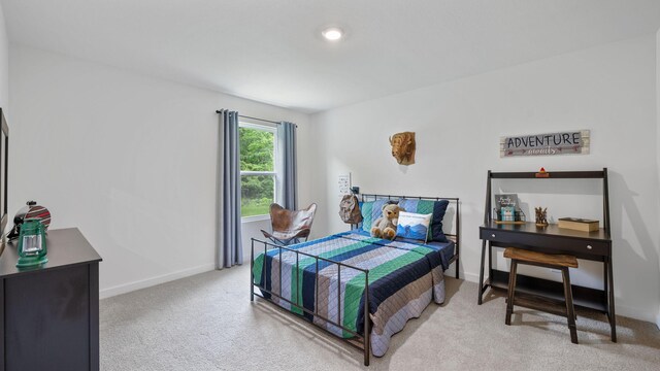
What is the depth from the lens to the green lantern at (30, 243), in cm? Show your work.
Edge pixels: (30, 218), (32, 266)
Actual span across the line of sight ≈ 21.6 cm
Span in pixels = √((32 − 30)² + (266 − 218)²) = 48 px
Focal length ≈ 300 px
Distance = focal length × actual span ÷ span in pixels = 300 × 21.6 ÷ 48 = 135.0 cm
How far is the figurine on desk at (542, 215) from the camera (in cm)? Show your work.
Edge pixels: (540, 206), (541, 227)
Actual span across the line of sight ≈ 19.6 cm
Span in pixels = √((541 − 540)² + (227 − 206)²) = 21 px
Distance = focal length × actual span ÷ span in pixels = 300 × 19.6 ÷ 21 = 280.0 cm
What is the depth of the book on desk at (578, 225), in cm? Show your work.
Edge pixels: (557, 222), (599, 227)
Actual span across the line of sight ≈ 36.1 cm
Span in pixels = √((599 − 557)² + (227 − 222)²) = 42 px
Distance = focal length × actual span ÷ span in pixels = 300 × 36.1 ÷ 42 = 257.9 cm
